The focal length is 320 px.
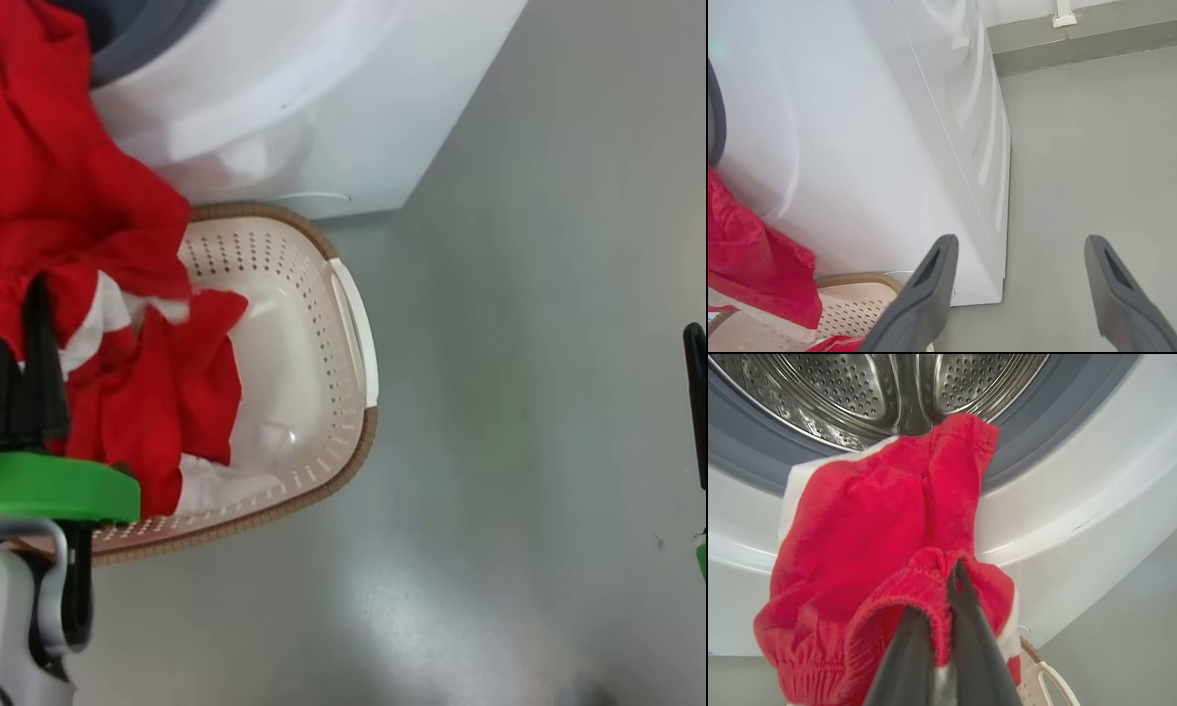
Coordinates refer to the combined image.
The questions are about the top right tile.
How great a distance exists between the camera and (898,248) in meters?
0.35

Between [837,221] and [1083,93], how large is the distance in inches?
27.68

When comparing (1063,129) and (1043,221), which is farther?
(1063,129)

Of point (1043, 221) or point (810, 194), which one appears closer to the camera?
point (810, 194)

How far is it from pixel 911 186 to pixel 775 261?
0.521 ft

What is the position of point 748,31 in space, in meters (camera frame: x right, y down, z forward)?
(-0.116, -0.087, 0.236)

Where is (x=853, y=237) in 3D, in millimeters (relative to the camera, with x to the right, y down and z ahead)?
(-87, 62, 346)

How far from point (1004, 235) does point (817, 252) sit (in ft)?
0.90

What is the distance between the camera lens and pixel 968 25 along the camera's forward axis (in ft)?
1.52

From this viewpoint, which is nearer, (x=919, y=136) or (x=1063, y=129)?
(x=919, y=136)

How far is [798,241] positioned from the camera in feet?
1.17

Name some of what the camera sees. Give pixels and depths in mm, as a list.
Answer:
- cream basket [867, 310]: 420 mm

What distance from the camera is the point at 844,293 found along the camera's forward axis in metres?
0.40

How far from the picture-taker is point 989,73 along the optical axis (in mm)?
581

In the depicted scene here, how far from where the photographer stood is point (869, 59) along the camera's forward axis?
0.735 ft

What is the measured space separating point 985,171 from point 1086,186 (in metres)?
0.24

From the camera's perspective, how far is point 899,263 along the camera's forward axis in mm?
370

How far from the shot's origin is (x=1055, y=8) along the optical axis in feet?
3.39
